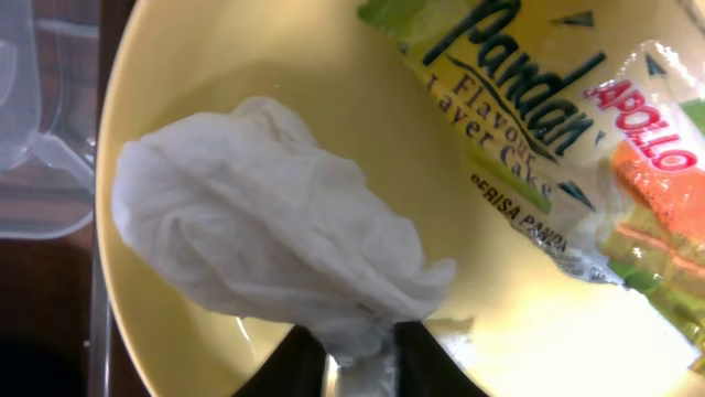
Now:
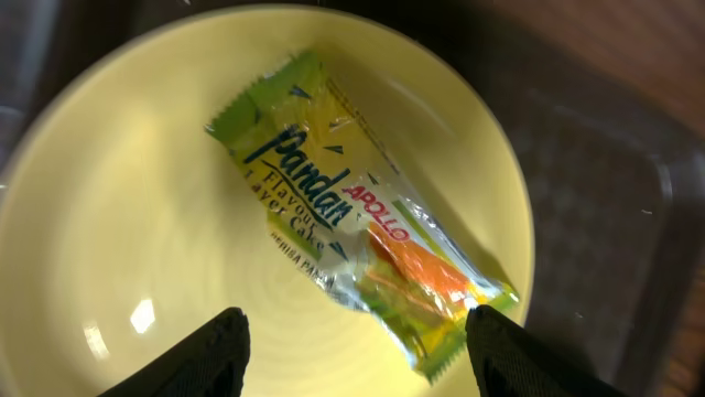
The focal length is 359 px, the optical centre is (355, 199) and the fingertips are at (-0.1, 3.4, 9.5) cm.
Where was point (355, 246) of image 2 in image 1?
[598, 185]
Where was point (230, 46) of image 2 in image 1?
out of view
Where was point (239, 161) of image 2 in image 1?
[416, 62]
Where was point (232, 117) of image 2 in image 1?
out of view
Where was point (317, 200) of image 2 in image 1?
[533, 117]
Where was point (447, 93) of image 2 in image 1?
out of view
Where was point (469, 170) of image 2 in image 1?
out of view
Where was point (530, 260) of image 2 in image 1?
out of view
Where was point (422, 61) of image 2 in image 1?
out of view
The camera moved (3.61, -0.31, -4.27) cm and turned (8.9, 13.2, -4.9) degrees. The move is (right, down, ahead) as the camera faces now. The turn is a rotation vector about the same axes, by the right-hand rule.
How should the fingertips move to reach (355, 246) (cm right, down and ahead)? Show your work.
Same point in image 1: (598, 185)
Lens distortion: small
Without the rotation = (598, 185) rotated by (-8.9, -13.2, 4.9) degrees = (492, 255)
Disparity in x = 492 - 355 = 137 px
Pixels from centre = 492 - 355 = 137 px
Depth = (focal length · move right - pixels from centre · move ahead) / disparity = (359 · 3.61 - 137 · (-4.27)) / 137 = (1295.99 - (-584.99)) / 137 = 1880.98 / 137 = 13.7 cm
Right of the camera = (x - centre x) · depth / focal length = (355 - 355) · 13.7 / 359 = 0.0 cm
Down from the camera = (y - centre y) · depth / focal length = (246 - 199) · 13.7 / 359 = 1.8 cm
From the fingertips = (right, down, depth) - fingertips = (0.0, 1.8, 13.7) - (-0.1, 3.4, 9.5) = (0.1, -1.6, 4.2) cm
Between the fingers? no
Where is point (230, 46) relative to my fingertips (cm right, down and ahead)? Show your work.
Same point in image 1: out of view, so can't triangulate
Estimated depth ≈ 11.1 cm
Right of the camera = (x - centre x) · depth / focal length = (230 - 355) · 11.1 / 359 = -3.9 cm
Down from the camera = (y - centre y) · depth / focal length = (46 - 199) · 11.1 / 359 = -4.7 cm
From the fingertips = (right, down, depth) - fingertips = (-3.9, -4.7, 11.1) - (-0.1, 3.4, 9.5) = (-3.8, -8.1, 1.6) cm
Between the fingers? no
